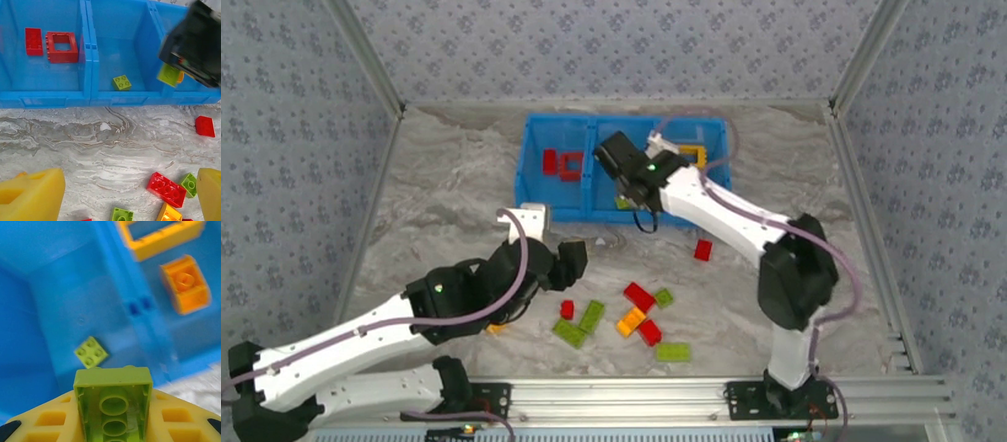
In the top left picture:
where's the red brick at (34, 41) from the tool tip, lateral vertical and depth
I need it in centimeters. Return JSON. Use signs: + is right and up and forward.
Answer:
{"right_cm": -20.5, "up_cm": 3.2, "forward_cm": 34.6}
